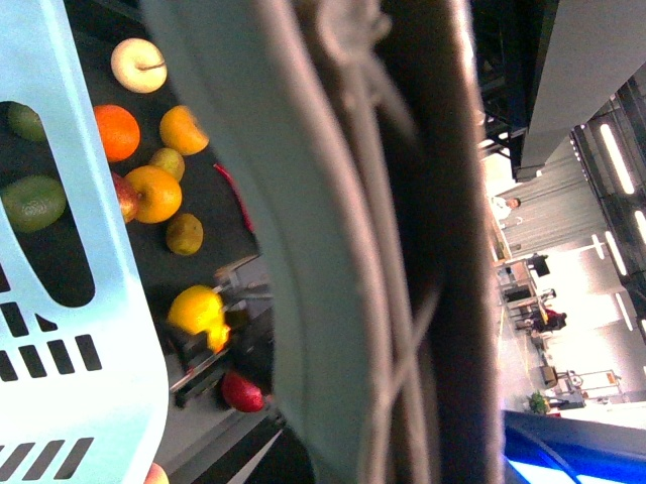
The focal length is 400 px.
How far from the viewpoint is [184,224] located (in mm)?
619

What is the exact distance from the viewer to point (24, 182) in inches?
17.23

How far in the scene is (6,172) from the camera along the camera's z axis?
1.500 feet

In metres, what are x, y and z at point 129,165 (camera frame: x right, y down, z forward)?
(-0.295, -0.123, 0.610)

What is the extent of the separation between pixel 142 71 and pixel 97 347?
1.790 feet

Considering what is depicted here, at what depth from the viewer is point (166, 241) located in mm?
620

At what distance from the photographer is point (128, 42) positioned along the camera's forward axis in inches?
24.00

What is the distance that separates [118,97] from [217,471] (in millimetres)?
591

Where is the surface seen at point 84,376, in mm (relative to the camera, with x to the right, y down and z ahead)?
(-134, 73, 224)

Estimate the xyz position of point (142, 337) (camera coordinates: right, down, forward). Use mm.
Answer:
(-95, 48, 212)

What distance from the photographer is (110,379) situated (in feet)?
0.722

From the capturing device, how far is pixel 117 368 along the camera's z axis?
217mm

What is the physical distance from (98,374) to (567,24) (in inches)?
15.52

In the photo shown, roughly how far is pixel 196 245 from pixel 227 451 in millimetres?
317

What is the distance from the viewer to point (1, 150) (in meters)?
0.462

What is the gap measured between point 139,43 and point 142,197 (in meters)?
0.256

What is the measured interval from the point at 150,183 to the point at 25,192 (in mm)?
153

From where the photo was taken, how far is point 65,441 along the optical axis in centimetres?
21.3
